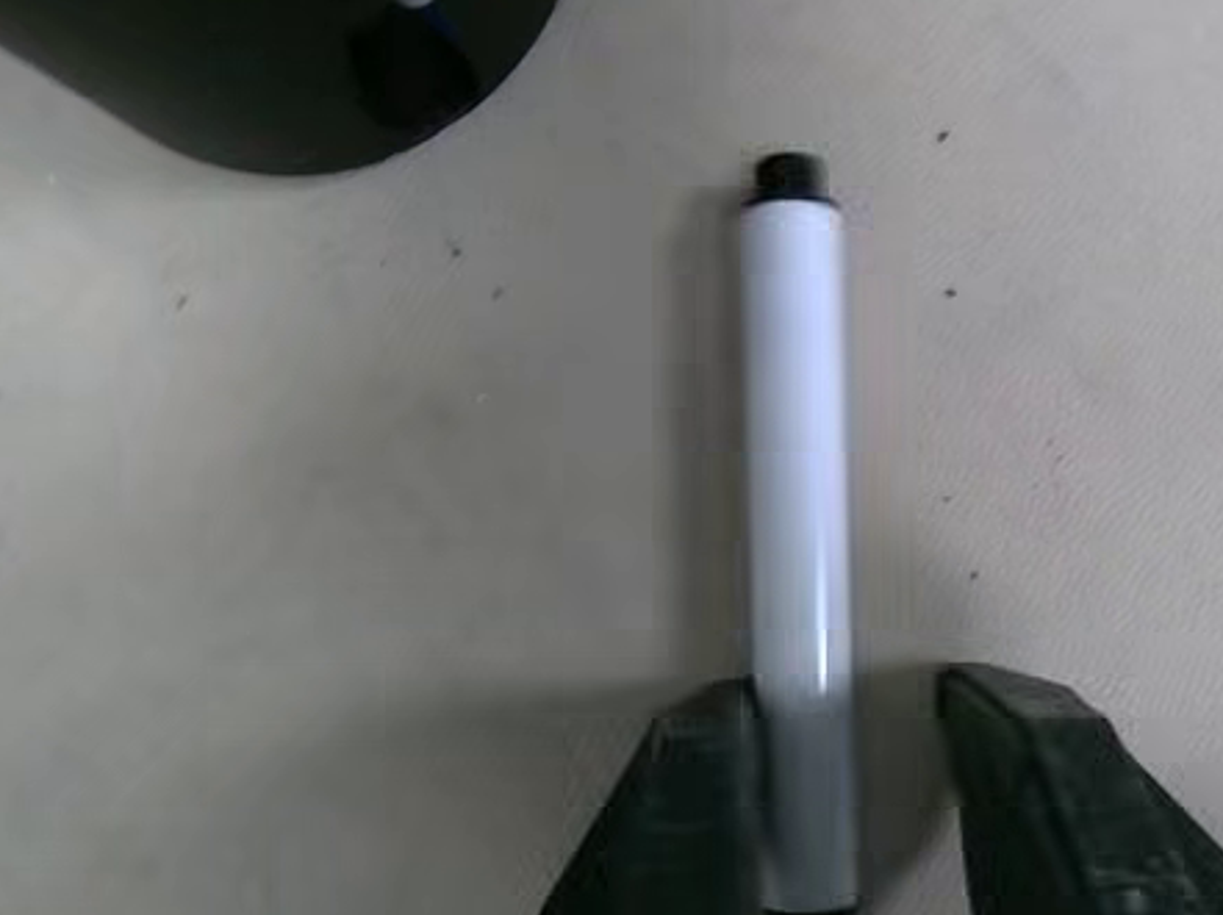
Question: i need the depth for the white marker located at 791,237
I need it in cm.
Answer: 10.5cm.

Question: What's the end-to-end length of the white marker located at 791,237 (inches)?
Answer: 2.9in.

